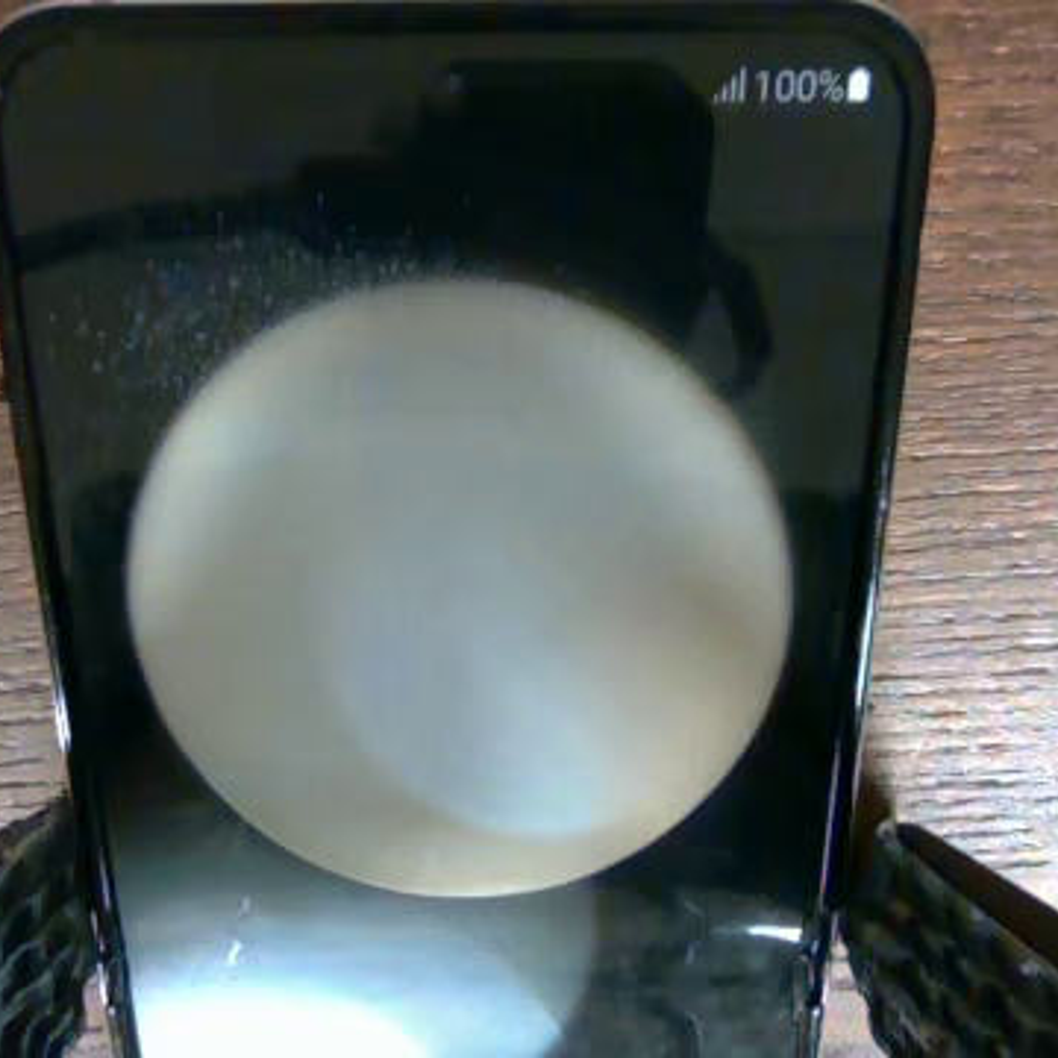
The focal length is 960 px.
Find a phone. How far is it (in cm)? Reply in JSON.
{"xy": [251, 160], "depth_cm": 7.5}
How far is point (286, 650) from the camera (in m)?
0.083
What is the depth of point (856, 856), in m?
0.095
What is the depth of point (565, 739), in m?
0.086
